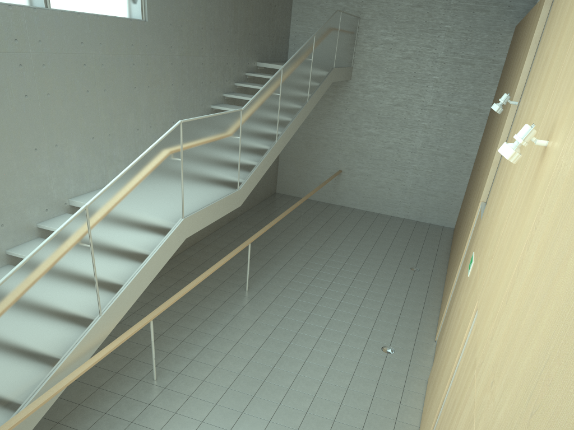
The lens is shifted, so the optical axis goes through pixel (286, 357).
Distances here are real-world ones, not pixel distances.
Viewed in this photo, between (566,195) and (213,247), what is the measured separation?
7920 mm

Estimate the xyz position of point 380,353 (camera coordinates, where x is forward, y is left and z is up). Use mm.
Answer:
(6568, -1295, 60)

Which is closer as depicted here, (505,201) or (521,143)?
(521,143)

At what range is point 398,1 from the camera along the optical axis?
9.84 m

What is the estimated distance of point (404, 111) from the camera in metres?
10.8

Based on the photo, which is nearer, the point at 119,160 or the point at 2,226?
the point at 2,226

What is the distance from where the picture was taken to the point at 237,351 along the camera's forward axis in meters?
6.24

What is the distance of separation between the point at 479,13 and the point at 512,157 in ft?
31.3

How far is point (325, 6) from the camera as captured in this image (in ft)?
33.8

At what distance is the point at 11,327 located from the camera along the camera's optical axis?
3501 mm

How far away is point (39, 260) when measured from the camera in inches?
141

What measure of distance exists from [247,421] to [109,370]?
1.84 m

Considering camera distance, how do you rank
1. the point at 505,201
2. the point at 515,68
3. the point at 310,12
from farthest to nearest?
the point at 310,12, the point at 515,68, the point at 505,201

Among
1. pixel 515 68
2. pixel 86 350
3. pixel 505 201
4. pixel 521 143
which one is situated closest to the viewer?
pixel 521 143

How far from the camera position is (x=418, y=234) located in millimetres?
11008

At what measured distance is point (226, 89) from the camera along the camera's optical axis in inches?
344

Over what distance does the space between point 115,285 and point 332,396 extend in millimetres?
2704

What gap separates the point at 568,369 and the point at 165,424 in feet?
14.1

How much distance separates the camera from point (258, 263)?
342 inches

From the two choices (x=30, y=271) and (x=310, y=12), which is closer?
(x=30, y=271)

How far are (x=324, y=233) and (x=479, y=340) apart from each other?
26.5 feet

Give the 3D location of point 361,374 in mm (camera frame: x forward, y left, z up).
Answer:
(6085, -956, -223)

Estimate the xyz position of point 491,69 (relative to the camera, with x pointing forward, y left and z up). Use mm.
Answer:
(9899, -4259, 5987)
